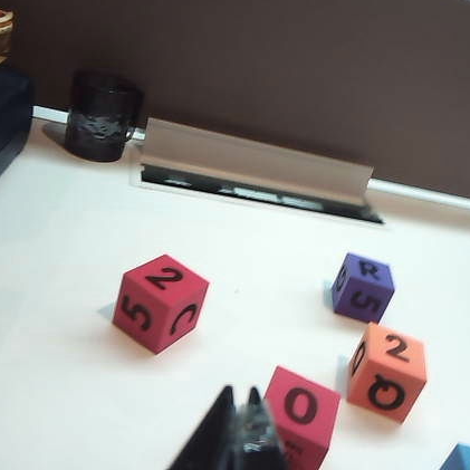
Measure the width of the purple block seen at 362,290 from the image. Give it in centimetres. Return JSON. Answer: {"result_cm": 6.1}
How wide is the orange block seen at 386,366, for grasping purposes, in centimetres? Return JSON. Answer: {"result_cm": 6.4}
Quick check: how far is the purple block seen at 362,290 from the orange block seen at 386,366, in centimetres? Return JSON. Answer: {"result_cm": 12.1}
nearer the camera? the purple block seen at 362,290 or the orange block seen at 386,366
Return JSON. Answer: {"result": "orange block"}
